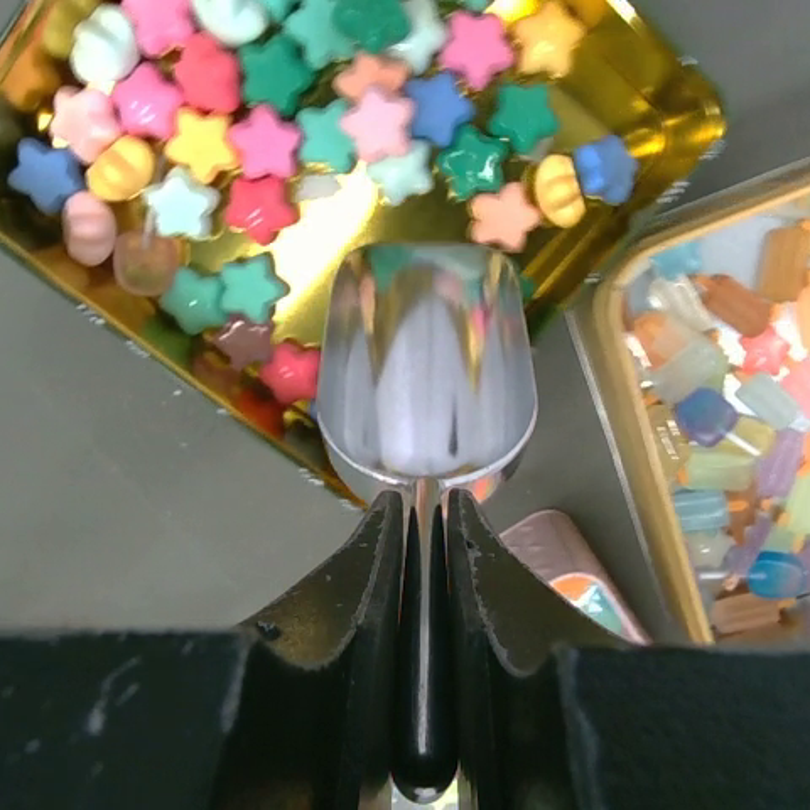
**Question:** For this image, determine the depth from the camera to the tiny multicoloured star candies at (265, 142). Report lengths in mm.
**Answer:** ~217 millimeters

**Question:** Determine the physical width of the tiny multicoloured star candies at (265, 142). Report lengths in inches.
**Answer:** ~0.9 inches

